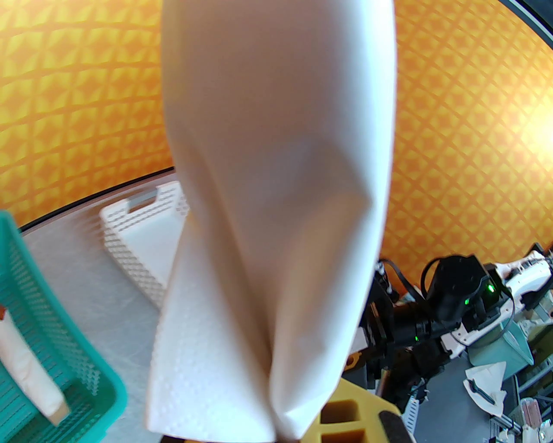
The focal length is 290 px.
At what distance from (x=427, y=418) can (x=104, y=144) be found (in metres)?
0.919

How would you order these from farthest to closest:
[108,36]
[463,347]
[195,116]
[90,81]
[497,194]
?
1. [497,194]
2. [463,347]
3. [90,81]
4. [108,36]
5. [195,116]

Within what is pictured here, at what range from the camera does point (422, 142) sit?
641mm

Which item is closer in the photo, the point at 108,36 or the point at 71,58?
the point at 71,58

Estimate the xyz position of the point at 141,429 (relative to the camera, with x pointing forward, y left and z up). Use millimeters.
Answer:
(279, 180, -264)

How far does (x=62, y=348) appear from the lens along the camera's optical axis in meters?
0.266

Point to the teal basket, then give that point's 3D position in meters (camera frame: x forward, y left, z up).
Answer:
(85, 358), at (0.244, 0.216, -0.144)

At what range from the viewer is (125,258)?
16.65 inches

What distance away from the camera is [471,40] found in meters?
0.463

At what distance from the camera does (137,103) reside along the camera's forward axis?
498 millimetres

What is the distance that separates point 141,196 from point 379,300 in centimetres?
42.9

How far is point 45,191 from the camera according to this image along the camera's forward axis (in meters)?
0.406

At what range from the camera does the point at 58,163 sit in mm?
404

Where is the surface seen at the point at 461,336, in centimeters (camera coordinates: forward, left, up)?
(43.4, -34.7, -20.0)

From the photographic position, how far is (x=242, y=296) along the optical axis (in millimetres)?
61

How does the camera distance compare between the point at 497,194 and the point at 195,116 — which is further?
the point at 497,194

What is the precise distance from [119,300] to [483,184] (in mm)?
841

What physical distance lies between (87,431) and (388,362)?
1.106ft

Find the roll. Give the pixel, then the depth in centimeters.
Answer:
(277, 216), 5.7 centimeters
